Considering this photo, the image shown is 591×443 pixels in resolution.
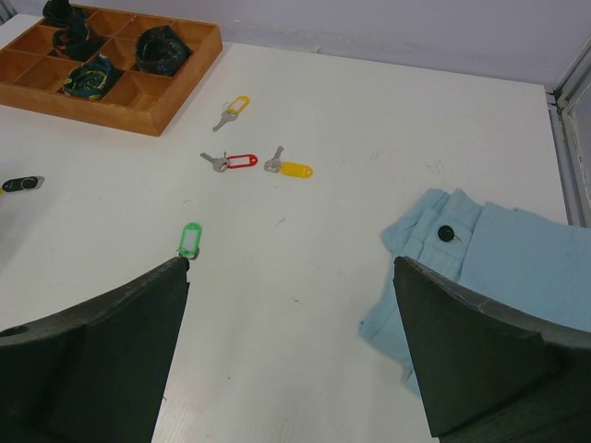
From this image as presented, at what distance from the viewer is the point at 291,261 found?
0.44m

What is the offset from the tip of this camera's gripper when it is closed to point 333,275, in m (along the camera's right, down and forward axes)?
(0.048, 0.046, 0.282)

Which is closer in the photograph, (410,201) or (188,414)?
(188,414)

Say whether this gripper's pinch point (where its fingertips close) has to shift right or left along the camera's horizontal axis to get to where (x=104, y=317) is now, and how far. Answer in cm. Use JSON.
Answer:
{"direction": "left", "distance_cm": 4.3}

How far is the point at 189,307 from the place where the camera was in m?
0.41

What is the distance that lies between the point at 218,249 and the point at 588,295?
398mm

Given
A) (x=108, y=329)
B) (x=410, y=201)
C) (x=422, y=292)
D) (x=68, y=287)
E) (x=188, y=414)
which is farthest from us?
(x=410, y=201)

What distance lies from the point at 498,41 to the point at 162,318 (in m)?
0.72

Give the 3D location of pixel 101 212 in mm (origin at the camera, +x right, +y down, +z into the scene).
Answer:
(-265, -14, 488)

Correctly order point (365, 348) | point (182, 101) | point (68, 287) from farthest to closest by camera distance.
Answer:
point (182, 101) > point (68, 287) > point (365, 348)

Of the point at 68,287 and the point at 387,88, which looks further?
the point at 387,88

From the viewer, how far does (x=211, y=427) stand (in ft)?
1.13

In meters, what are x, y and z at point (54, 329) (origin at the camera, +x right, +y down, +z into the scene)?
(-0.050, 0.022, 0.074)

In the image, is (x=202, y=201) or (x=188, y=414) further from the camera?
(x=202, y=201)

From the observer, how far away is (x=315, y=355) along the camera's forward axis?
38.0 cm

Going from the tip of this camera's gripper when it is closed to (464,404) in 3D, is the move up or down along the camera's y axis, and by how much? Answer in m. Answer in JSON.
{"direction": "down", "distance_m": 0.029}

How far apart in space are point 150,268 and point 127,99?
1.046 ft

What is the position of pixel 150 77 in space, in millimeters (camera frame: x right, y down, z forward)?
(-235, -238, 583)

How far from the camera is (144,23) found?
69.6cm

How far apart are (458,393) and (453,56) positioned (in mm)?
704

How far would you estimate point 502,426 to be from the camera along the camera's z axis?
7.5 cm

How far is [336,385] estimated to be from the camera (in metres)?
0.36

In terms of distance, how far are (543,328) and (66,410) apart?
10.1cm

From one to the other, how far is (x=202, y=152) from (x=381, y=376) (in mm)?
392

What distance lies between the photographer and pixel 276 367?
375 mm

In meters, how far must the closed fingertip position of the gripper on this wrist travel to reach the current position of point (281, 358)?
0.26

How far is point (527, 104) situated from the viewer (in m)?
0.60
